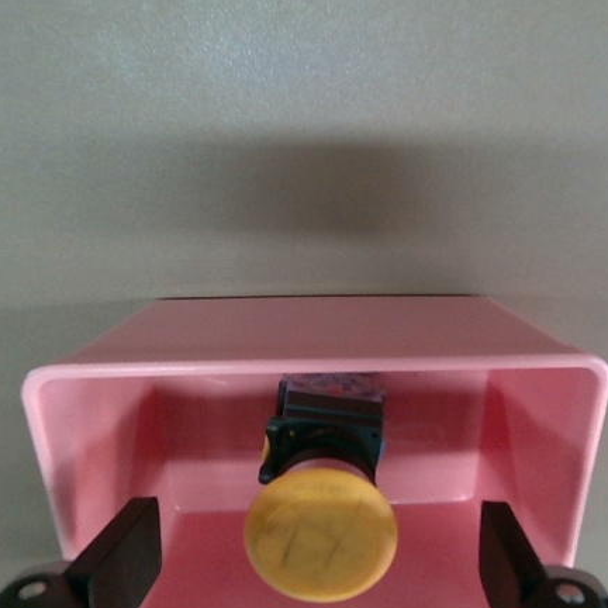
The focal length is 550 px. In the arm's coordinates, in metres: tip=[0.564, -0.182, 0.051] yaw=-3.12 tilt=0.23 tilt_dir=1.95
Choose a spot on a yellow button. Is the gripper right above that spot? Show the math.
Yellow button: pixel (323, 529)
Spot straight below the gripper: (325, 514)
Gap right in the image ≈ -0.001 m
Gap up in the image ≈ 0.018 m (measured parallel to the ground, though from here the point appears below the landing spot)
Image right, in the arm's axes = (cos(yaw), sin(yaw)) = (cos(-3.12), sin(-3.12)) = (-1.000, -0.022)
Image up, in the arm's axes = (-sin(yaw), cos(yaw)) = (0.022, -1.000)
Move = gap right × image right + gap up × image up = -0.001 × (-1.000, -0.022) + 0.018 × (0.022, -1.000) = (0.001, -0.018) m
Target = tip + move = (0.564, -0.182) + (0.001, -0.018) = (0.565, -0.200) m
Distance to move = √(0.001² + (-0.018)²) = 0.018 m
Lined up (within 0.02 m)? 0.018 < 0.02, so yes
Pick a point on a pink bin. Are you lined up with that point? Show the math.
Pink bin: pixel (553, 413)
Spot straight below the gripper: (325, 514)
Gap right in the image ≈ 0.070 m
Gap up in the image ≈ 0.029 m
Image right, in the arm's axes = (cos(yaw), sin(yaw)) = (cos(-3.12), sin(-3.12)) = (-1.000, -0.022)
Image up, in the arm's axes = (-sin(yaw), cos(yaw)) = (0.022, -1.000)
Move = gap right × image right + gap up × image up = 0.070 × (-1.000, -0.022) + 0.029 × (0.022, -1.000) = (-0.069, -0.031) m
Target = tip + move = (0.564, -0.182) + (-0.069, -0.031) = (0.495, -0.213) m
Distance to move = √((-0.069)² + (-0.031)²) = 0.076 m
Lined up (within 0.02 m)? 0.076 ≥ 0.02, so no
